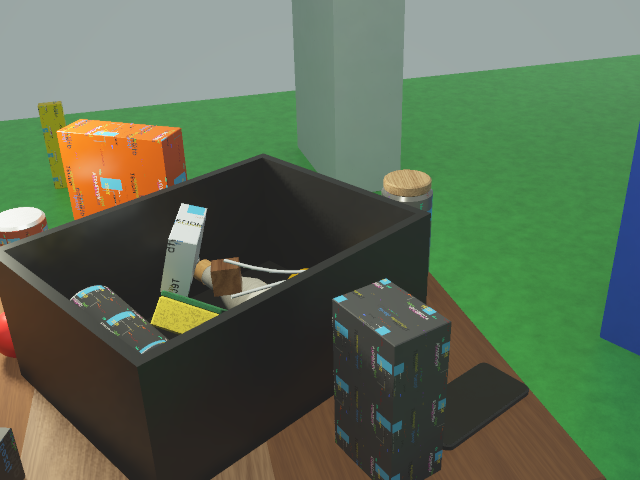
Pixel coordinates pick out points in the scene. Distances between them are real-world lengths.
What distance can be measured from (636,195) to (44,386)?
1.93 m

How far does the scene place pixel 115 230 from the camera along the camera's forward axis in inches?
34.81

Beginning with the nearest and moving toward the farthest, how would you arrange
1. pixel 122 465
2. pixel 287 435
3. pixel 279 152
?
pixel 122 465 → pixel 287 435 → pixel 279 152

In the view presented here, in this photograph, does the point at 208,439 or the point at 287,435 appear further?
the point at 287,435

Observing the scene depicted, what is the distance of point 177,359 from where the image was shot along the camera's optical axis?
0.63m

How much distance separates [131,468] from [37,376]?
0.20 m

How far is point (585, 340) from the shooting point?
8.145 ft

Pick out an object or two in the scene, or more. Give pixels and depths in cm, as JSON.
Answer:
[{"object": "sponge", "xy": [181, 313], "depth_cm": 73.4}]

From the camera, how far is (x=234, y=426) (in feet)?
2.34

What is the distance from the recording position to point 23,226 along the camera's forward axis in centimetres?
98.5

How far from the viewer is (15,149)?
171.02 inches

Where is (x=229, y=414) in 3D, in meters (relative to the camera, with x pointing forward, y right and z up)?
(0.702, -0.088, -0.170)

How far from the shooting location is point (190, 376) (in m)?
0.65

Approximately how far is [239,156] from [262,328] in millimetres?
3517

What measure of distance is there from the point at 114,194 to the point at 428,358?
0.61 m

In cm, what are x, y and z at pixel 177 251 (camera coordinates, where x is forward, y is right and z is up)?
(80.4, -15.9, -1.3)

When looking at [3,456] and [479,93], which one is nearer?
[3,456]

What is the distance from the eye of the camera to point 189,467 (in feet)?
2.25
